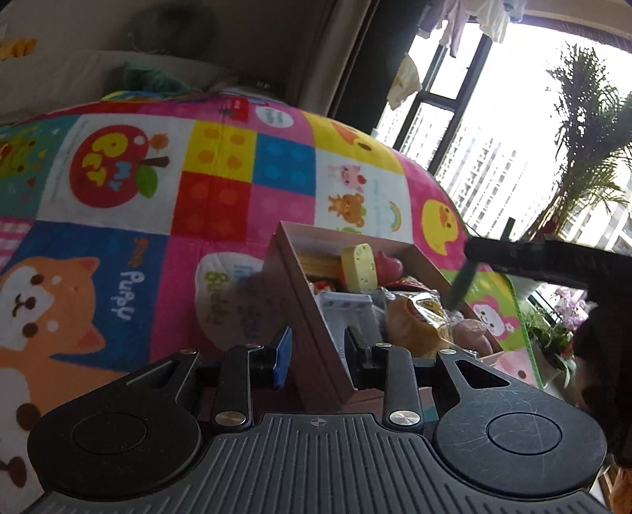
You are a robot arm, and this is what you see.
The estimated depth of the snack packet at <415, 320> from the camera is 22.1 cm.
Seen from the camera, the yellow keychain toy at <360, 267> lies at a depth of 30.9 cm.
Of the point at <162, 139> and the pink box at <300, 301>, the one nearer the lens is the pink box at <300, 301>.
Relative to the camera, the colourful play mat at <213, 206> sits at a depth of 36.3 cm.
Seen from the camera, the point at <308, 292> lies at a depth of 22.4 cm.
From the lens, the point at <258, 444> is about 5.2 cm away.
The point at <110, 66> lies at roughly 65.0 cm from the camera.
